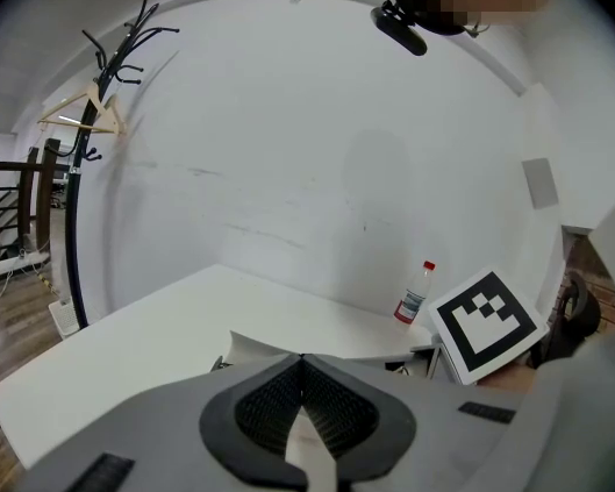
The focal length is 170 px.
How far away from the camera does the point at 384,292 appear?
0.572 m

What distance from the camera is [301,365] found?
9.2cm

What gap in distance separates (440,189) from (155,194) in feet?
3.494

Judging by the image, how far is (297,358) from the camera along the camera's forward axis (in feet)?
0.302

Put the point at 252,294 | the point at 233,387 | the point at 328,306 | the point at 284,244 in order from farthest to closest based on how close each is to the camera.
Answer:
the point at 284,244 > the point at 328,306 > the point at 252,294 > the point at 233,387

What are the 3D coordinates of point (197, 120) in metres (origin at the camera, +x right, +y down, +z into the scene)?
(-0.407, -0.485, 0.525)

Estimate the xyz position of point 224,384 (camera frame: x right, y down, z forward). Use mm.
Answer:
(-36, 60, 59)

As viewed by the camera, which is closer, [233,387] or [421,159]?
[233,387]

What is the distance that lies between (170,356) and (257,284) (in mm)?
341

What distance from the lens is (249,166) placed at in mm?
541

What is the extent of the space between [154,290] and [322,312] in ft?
2.345

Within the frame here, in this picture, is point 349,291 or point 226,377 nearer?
point 226,377

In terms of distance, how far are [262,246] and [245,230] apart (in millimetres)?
75

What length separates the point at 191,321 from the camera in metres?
0.265

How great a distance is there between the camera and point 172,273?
0.581 m

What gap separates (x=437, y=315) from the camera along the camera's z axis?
109mm

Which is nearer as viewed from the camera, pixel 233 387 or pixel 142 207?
pixel 233 387

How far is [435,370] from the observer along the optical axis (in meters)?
0.090

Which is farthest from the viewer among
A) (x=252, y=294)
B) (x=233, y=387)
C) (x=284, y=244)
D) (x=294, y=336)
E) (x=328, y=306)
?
(x=284, y=244)

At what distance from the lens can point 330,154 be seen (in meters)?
0.533

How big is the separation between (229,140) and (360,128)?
1.445 feet

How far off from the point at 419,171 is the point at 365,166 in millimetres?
193

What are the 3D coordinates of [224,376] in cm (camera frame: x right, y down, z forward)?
(-3.9, 6.2, 6.6)
